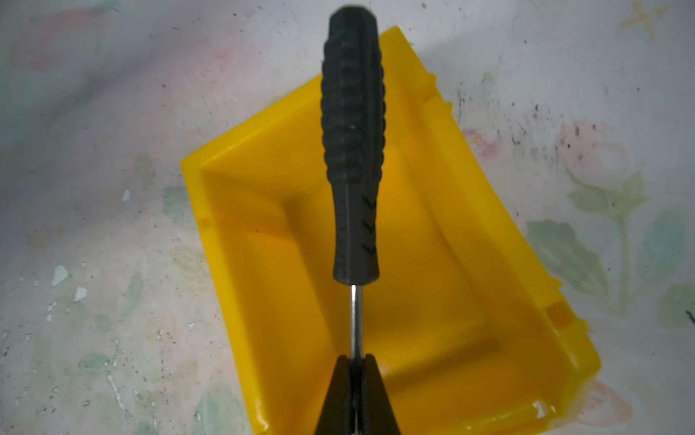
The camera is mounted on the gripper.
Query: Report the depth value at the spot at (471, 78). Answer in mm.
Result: about 176 mm
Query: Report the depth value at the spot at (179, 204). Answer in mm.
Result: about 219 mm
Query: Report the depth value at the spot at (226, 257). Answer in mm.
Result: about 111 mm
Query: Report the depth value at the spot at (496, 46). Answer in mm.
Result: about 176 mm
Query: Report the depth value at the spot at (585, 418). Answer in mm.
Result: about 133 mm
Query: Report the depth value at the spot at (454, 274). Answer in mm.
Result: about 153 mm
